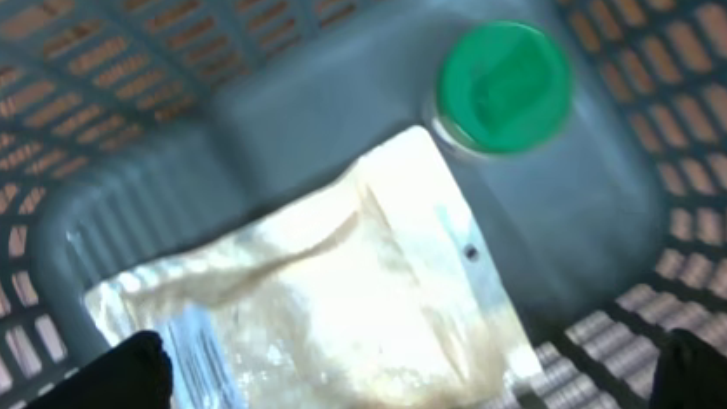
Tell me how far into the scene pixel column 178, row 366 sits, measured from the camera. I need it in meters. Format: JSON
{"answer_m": 0.326}
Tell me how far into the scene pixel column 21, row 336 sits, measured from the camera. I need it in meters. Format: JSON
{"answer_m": 0.309}
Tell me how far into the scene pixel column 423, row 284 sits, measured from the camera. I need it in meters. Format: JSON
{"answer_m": 0.326}
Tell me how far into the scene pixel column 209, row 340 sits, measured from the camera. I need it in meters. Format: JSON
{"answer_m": 0.327}
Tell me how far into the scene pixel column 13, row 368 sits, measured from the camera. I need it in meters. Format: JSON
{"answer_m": 0.294}
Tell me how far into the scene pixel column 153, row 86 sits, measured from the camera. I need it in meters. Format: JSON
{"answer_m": 0.289}
